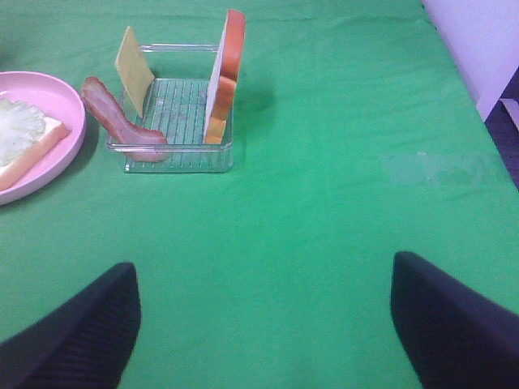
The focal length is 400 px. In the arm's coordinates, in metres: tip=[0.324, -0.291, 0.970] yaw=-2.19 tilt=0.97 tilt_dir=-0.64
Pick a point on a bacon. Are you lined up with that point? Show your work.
Bacon: pixel (101, 103)
Spot straight below the gripper: below the picture
Error right in the picture ≈ -0.153 m
Error up in the picture ≈ 0.266 m
Picture right, in the arm's axes = (cos(yaw), sin(yaw)) = (cos(-2.19), sin(-2.19)) = (-0.580, -0.814)
Picture up, in the arm's axes = (-sin(yaw), cos(yaw)) = (0.814, -0.580)
Move = error right * picture right + error up * picture up = -0.153 * (-0.580, -0.814) + 0.266 * (0.814, -0.580) = (0.305, -0.030) m
New position = tip + move = (0.324, -0.291) + (0.305, -0.030) = (0.629, -0.321) m
Length of the move = sqrt(0.305^2 + (-0.030)^2) = 0.306 m
Lined up (within 0.02 m)? 0.306 >= 0.02, so no
